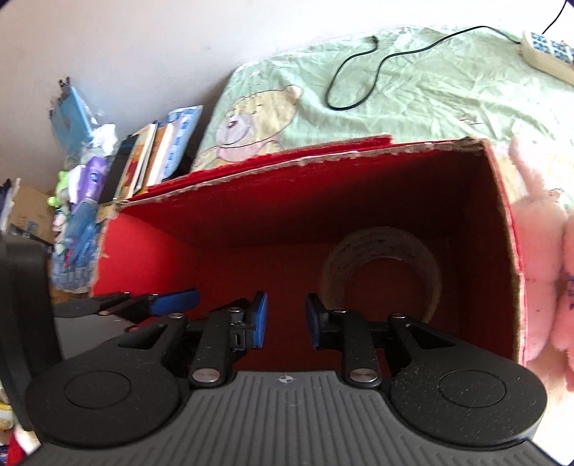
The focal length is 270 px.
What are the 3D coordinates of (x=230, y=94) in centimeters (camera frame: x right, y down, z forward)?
(-11.3, -27.7, 44.8)

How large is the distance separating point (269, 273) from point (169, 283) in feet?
0.330

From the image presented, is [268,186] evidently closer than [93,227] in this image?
Yes

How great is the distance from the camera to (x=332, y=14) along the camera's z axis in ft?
1.065

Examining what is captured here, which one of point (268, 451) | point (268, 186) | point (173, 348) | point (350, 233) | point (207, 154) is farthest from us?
point (207, 154)

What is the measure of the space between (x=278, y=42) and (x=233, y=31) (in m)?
0.085

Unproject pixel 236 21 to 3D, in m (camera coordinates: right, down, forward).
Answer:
(-0.091, -0.374, 0.339)

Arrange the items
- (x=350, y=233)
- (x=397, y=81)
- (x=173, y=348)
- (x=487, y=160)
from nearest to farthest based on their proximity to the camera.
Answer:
(x=173, y=348), (x=487, y=160), (x=350, y=233), (x=397, y=81)

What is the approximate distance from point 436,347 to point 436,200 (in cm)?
11.2

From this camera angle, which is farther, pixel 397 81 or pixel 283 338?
pixel 397 81

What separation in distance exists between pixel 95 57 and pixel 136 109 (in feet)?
0.564

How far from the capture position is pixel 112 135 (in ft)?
1.768

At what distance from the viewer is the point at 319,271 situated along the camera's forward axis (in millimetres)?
229

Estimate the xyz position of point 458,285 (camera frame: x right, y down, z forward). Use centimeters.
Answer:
(13.2, 3.6, 17.6)

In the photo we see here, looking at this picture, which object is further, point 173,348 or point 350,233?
point 350,233

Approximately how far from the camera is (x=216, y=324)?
8.2 cm

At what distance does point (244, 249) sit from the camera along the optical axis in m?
0.263

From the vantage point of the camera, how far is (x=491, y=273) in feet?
0.369

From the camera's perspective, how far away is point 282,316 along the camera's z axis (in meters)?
0.230

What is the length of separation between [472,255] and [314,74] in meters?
0.362

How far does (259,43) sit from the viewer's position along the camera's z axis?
38.2 centimetres

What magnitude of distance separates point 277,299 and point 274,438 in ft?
0.652

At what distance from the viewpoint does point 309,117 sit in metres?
0.327
